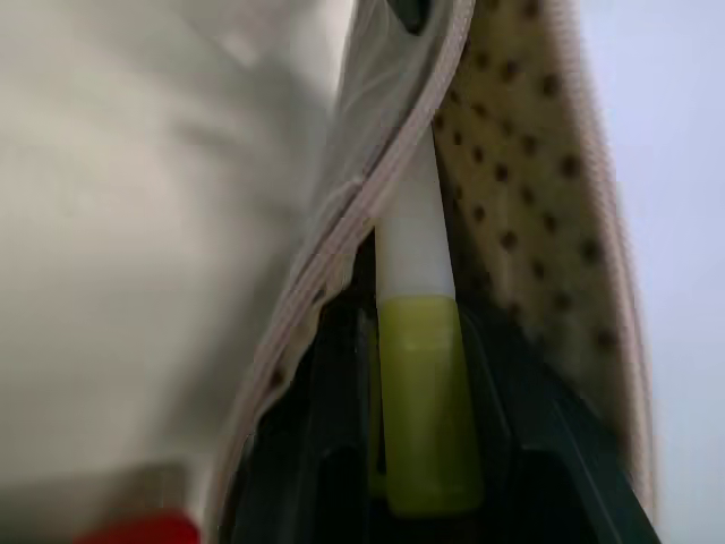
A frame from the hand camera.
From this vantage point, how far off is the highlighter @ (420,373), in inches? Estimated at 2.8 inches.
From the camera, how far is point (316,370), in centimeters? Looks like 6.6 centimeters.
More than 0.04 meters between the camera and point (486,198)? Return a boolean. true
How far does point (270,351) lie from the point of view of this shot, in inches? Looks like 2.6 inches.
